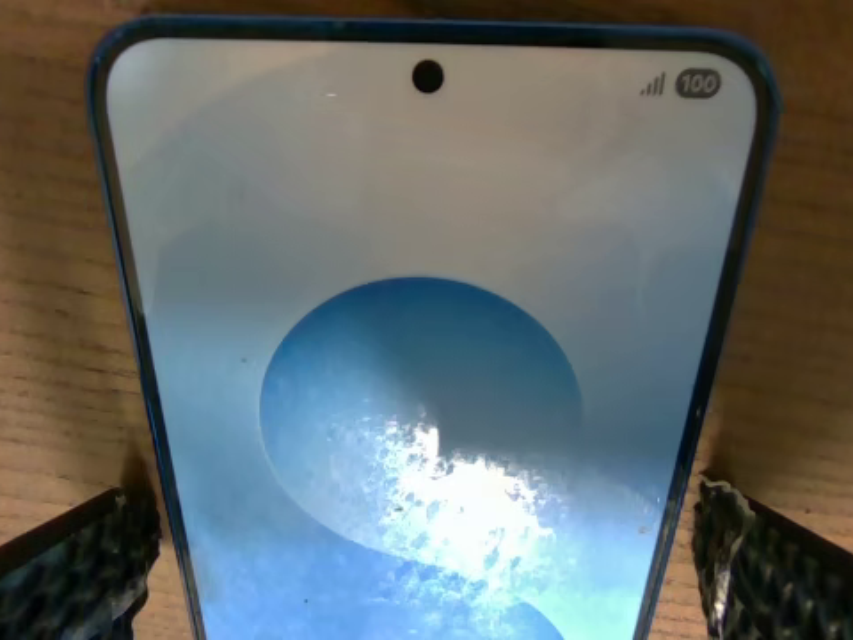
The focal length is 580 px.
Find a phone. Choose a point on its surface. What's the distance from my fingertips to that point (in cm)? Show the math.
Where the fingertips would meet: pixel (423, 525), depth ~ 9.5 cm
Phone: pixel (434, 203), depth ~ 7.1 cm
Forward = object depth - fingertip depth = 7.1 - 9.5 = -2.4 cm
Right of the fingertips ~ 0.2 cm
Down from the fingertips ~ -4.8 cm
Total distance = sqrt(forward**2 + right**2 + down**2) = sqrt((-2.4)**2 + 0.2**2 + (-4.8)**2) = 5.4 cm
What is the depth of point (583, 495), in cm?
8.8
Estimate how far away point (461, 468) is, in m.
0.09
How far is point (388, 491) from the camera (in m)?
0.09
